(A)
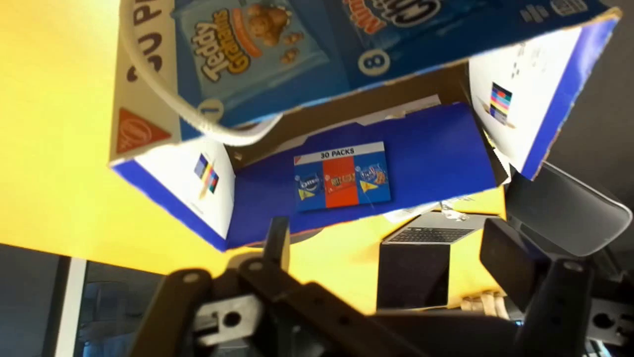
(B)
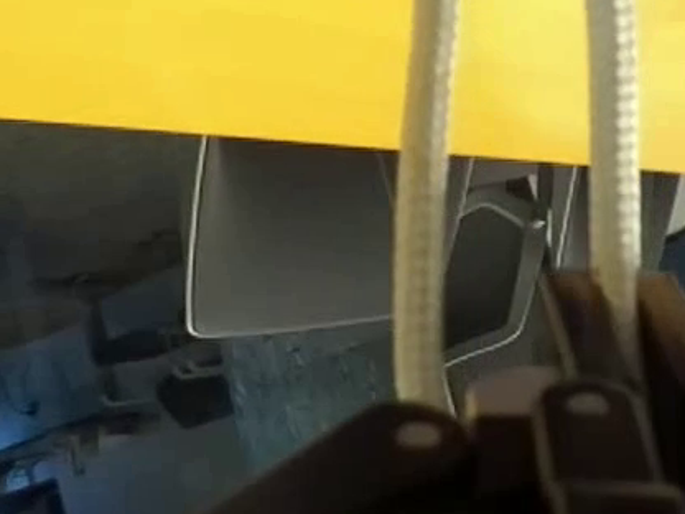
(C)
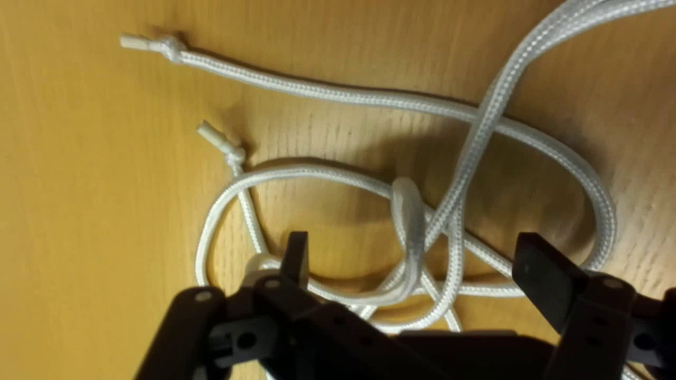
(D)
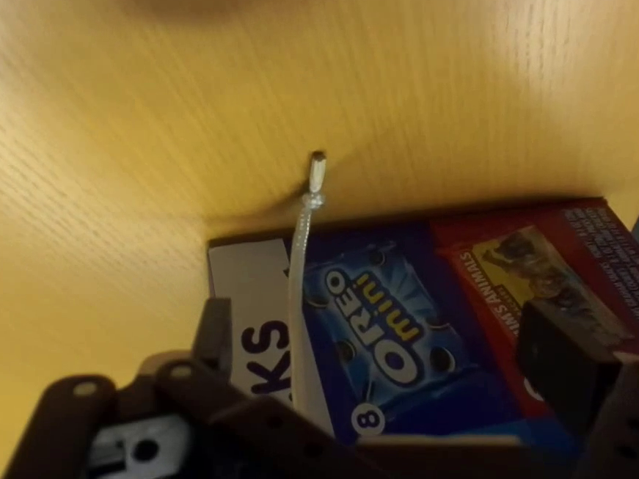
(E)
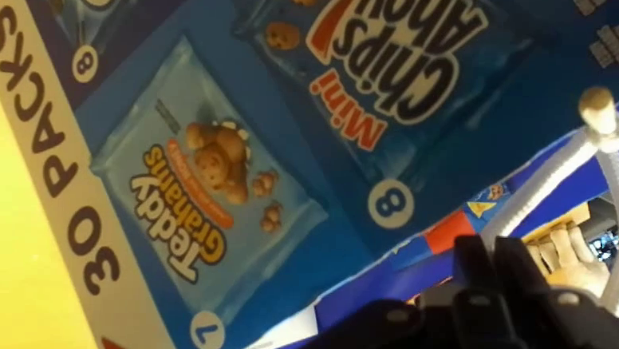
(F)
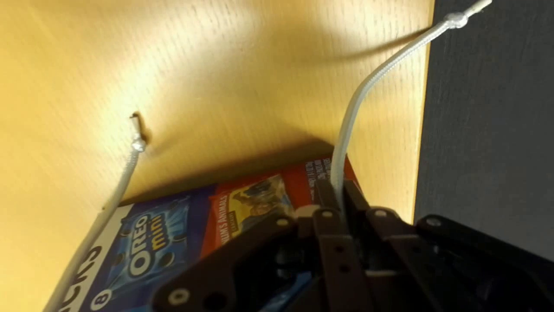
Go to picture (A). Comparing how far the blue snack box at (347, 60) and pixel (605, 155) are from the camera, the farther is pixel (605, 155).
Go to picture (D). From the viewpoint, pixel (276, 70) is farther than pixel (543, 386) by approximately 56 mm.
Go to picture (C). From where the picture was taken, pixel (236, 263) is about 220 mm away.
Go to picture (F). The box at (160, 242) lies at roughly 238 mm from the camera.
